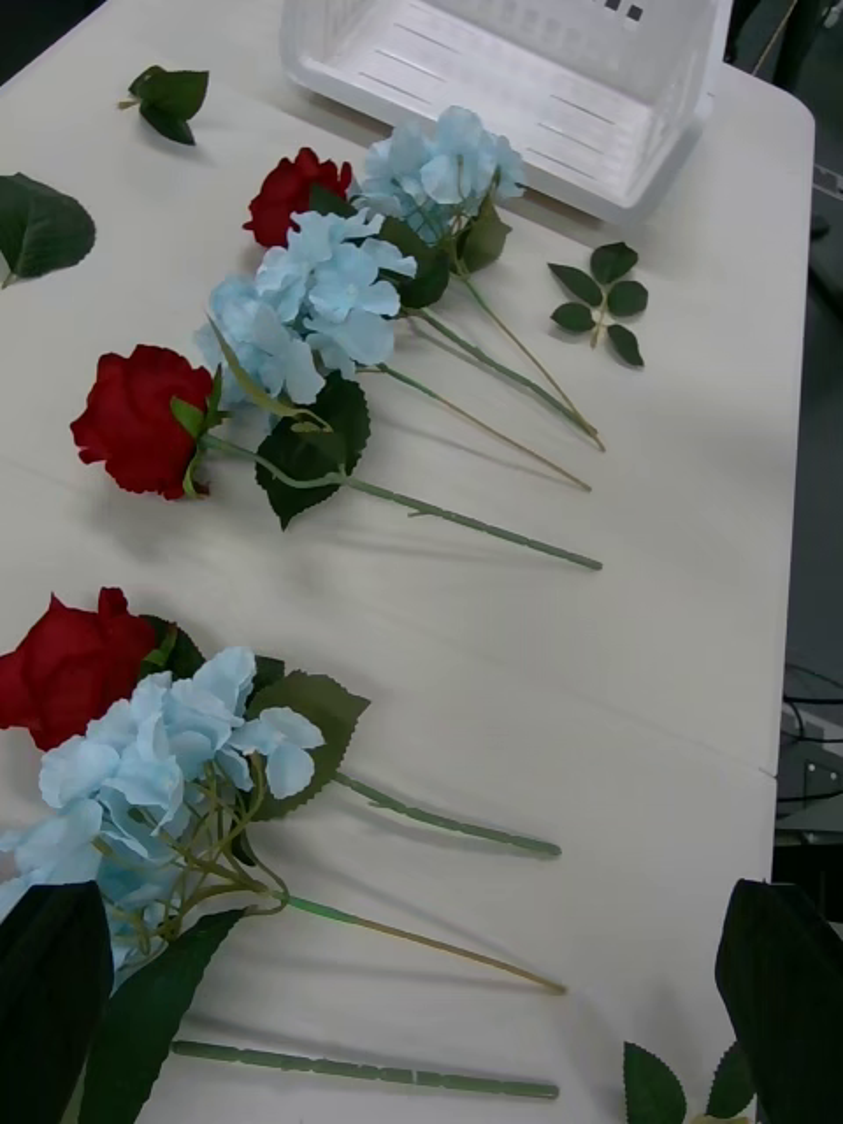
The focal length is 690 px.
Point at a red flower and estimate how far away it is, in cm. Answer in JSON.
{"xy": [288, 188], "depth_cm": 51.4}
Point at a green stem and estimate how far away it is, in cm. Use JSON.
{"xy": [376, 798], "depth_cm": 37.5}
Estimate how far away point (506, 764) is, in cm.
41.0
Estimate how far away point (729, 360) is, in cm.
61.8
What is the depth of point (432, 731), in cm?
40.8
